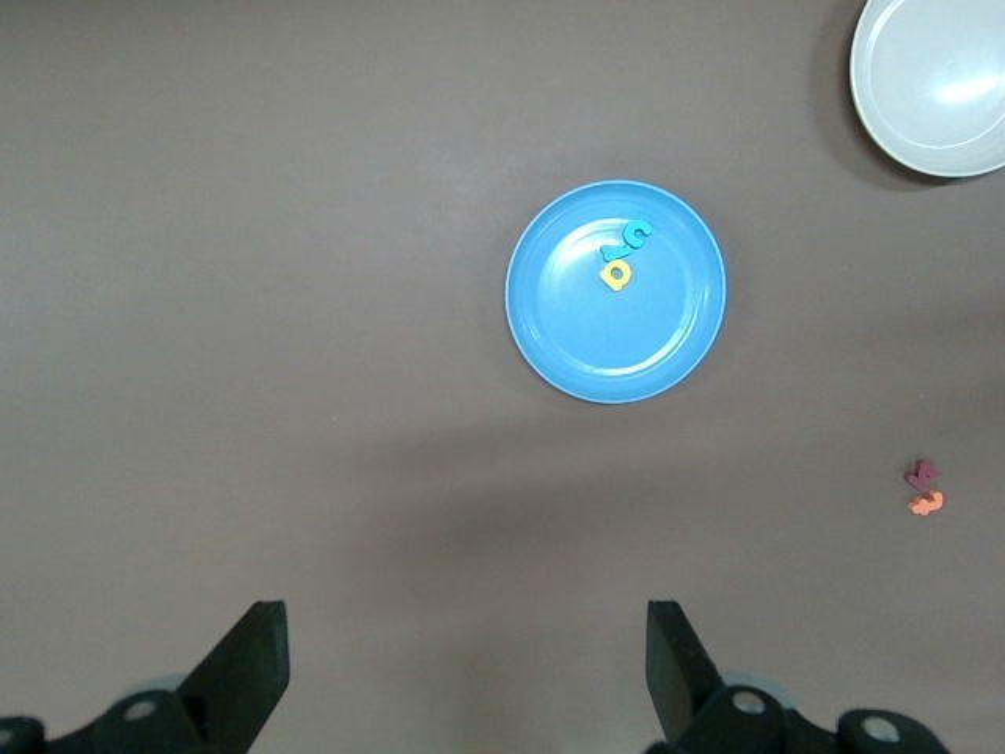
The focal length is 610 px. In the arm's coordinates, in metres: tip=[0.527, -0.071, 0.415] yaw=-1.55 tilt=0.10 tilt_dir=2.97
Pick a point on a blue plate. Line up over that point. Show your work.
Blue plate: pixel (616, 278)
Going straight down, the gripper lands at: (505, 366)
Error right in the picture ≈ 0.102 m
Error up in the picture ≈ 0.080 m
Picture right, in the arm's axes = (cos(yaw), sin(yaw)) = (cos(-1.55), sin(-1.55)) = (0.021, -1.000)
Picture up, in the arm's axes = (-sin(yaw), cos(yaw)) = (1.000, 0.021)
Move = error right · picture right + error up · picture up = 0.102 · (0.021, -1.000) + 0.080 · (1.000, 0.021) = (0.082, -0.100) m
Target = tip + move = (0.527, -0.071) + (0.082, -0.100) = (0.609, -0.171) m
Length of the move = √(0.082² + (-0.100)²) = 0.129 m
Lined up before moving (within 0.02 m)? 0.129 ≥ 0.02, so no
